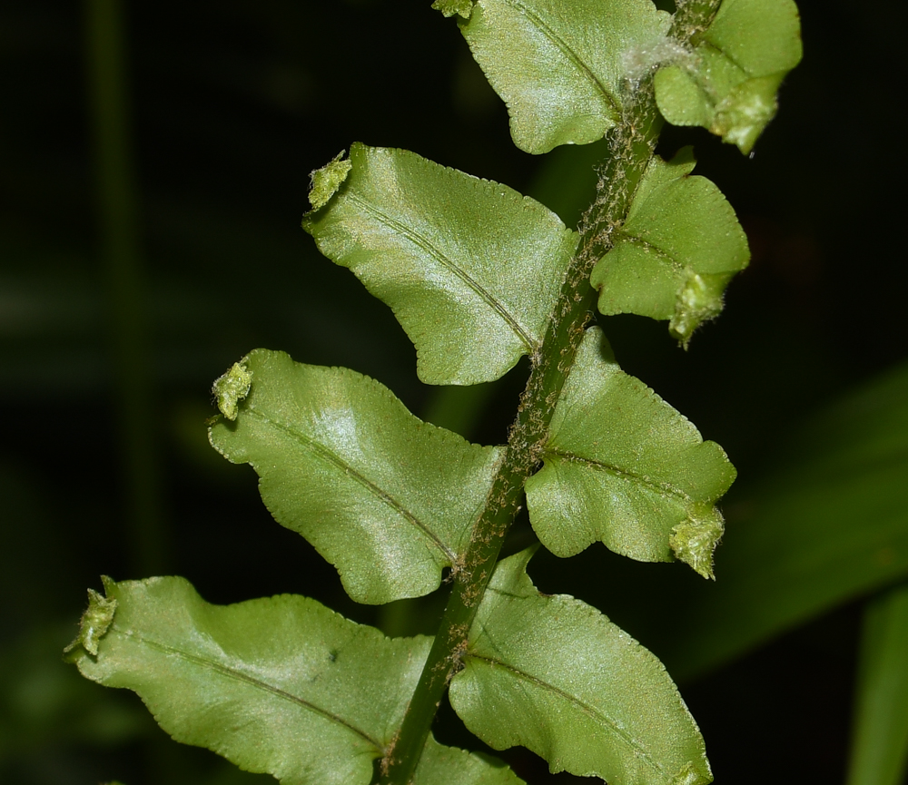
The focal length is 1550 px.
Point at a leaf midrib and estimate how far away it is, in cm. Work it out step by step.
Pixel: (249, 681)
Endpoints: (113, 625), (383, 745)
Size in the image = sqrt((383 - 113)^2 + (745 - 625)^2) = 295 px
Real size ≈ 2.3 cm
Distance = focal length * real size / size in the image = 1550 * 2.3 / 295 = 12.1 cm
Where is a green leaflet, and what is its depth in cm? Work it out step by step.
Pixel: (359, 475)
Endpoints: (244, 366), (459, 554)
Size in the image = sqrt((459 - 244)^2 + (554 - 366)^2) = 286 px
Real size ≈ 2.2 cm
Distance = focal length * real size / size in the image = 1550 * 2.2 / 286 = 11.9 cm
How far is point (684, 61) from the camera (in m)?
0.106
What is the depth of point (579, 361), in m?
0.114
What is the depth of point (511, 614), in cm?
11.8
